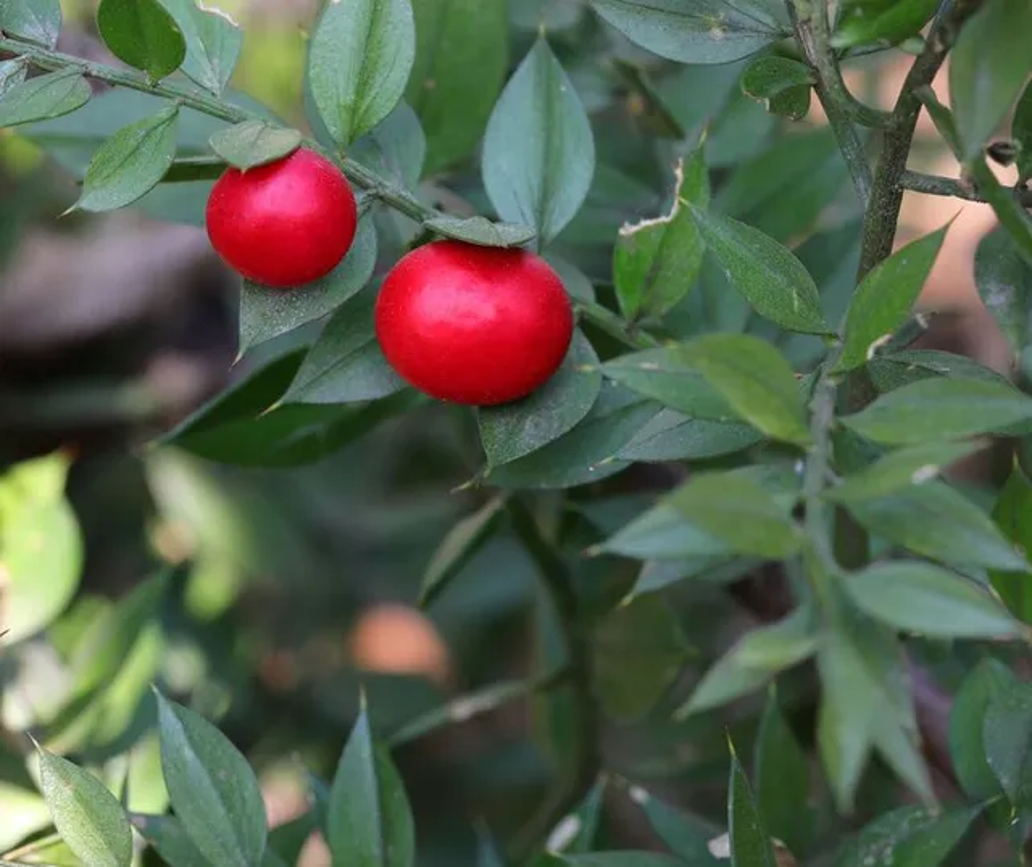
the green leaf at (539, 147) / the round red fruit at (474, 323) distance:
2 centimetres.
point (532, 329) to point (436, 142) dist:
4 centimetres.
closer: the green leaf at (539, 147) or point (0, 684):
The green leaf at (539, 147).
